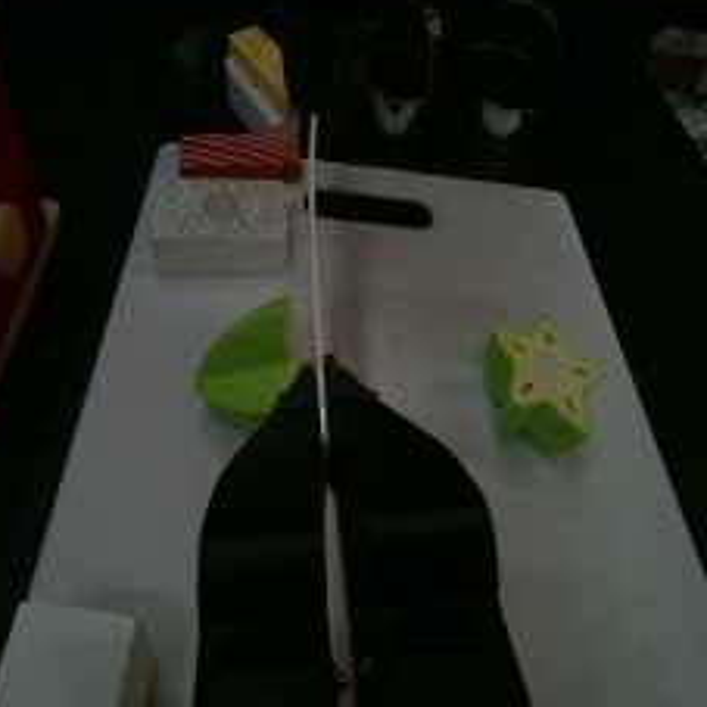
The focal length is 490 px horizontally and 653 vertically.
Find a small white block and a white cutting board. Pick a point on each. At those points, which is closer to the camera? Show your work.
Small white block: pixel (197, 222), depth ≈ 27.9 cm
White cutting board: pixel (605, 590), depth ≈ 21.2 cm
Comparison: 21.2 < 27.9
Closer: white cutting board
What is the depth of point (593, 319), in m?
0.295
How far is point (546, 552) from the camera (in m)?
0.218
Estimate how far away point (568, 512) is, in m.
0.229
